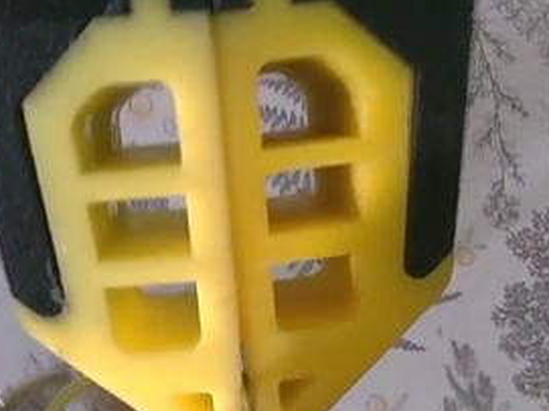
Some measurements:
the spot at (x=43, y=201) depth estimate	8.4 centimeters
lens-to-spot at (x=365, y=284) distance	9.4 centimeters
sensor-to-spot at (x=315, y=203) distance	9.6 centimeters
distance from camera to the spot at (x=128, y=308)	9.6 centimeters
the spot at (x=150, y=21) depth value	7.7 centimeters
